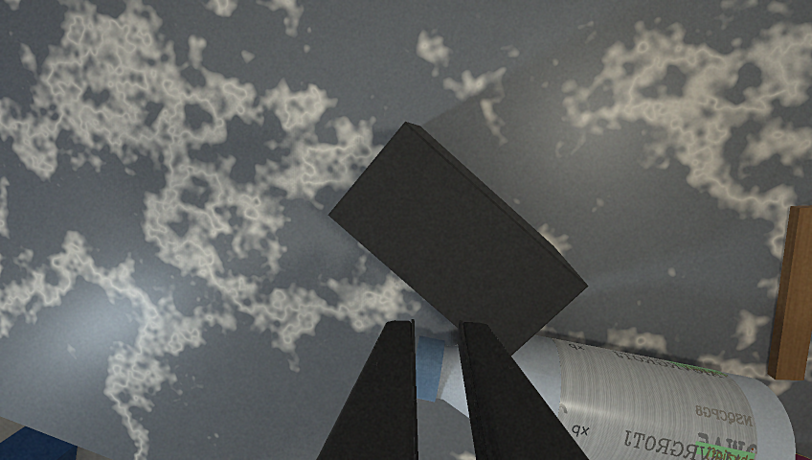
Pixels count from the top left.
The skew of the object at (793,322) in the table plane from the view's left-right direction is 86°.
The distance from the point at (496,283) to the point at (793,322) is 163 millimeters.
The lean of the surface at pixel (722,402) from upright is 35°.
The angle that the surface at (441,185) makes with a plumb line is 90°.
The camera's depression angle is 75°.
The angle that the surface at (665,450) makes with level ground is 2°.
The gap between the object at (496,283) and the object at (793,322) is 108 millimeters.
